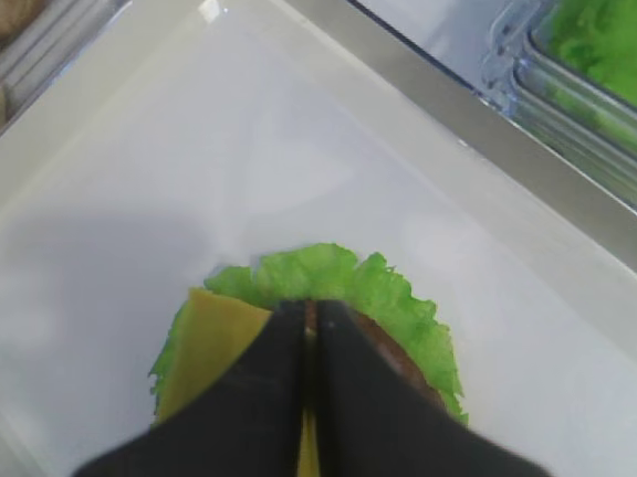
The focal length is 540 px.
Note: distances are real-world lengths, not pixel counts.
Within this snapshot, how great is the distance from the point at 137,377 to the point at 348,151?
135 mm

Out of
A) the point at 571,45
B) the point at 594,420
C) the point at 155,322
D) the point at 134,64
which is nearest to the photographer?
the point at 571,45

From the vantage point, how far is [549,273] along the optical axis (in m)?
0.217

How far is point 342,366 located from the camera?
8.8 centimetres

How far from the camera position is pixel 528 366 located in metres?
0.212

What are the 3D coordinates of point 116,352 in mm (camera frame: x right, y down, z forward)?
(-89, 50, 239)

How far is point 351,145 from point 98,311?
13.6 cm

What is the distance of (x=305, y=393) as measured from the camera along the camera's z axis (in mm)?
114

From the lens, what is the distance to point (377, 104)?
0.800ft

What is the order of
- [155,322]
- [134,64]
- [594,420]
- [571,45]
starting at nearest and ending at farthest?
[571,45] < [594,420] < [155,322] < [134,64]

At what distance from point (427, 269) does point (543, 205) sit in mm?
54

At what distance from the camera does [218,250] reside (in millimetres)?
241

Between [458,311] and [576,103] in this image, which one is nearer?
[576,103]

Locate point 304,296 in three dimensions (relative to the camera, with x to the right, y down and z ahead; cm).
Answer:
(-0.5, 2.2, 20.8)

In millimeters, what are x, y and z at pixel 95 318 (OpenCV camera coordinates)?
(-100, 36, 244)

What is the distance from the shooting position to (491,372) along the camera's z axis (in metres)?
0.213

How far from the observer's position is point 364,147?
241 millimetres

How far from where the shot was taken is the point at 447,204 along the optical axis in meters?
0.229

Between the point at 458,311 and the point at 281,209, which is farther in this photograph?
the point at 281,209

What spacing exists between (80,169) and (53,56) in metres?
0.057

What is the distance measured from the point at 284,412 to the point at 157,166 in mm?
204

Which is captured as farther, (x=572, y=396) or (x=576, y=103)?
(x=572, y=396)

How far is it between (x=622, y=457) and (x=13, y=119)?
0.946 ft
